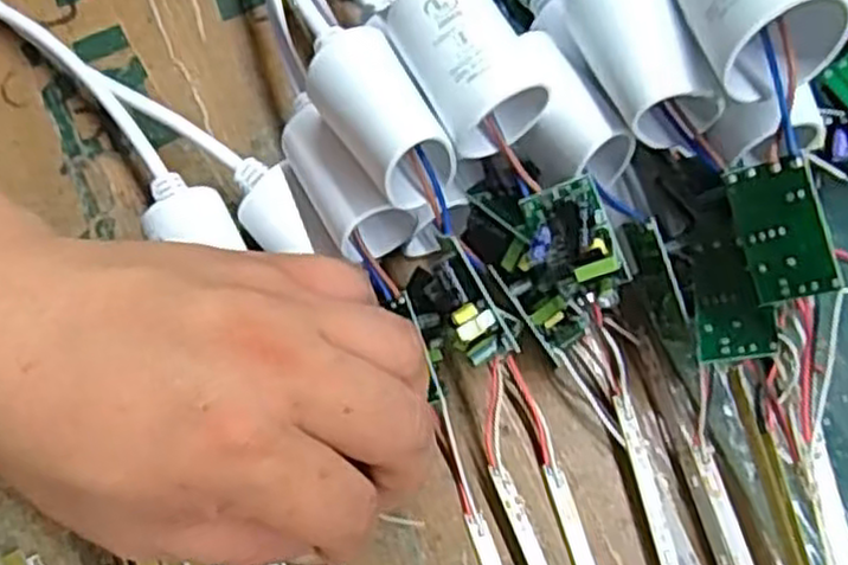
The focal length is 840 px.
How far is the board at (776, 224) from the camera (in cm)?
20.9
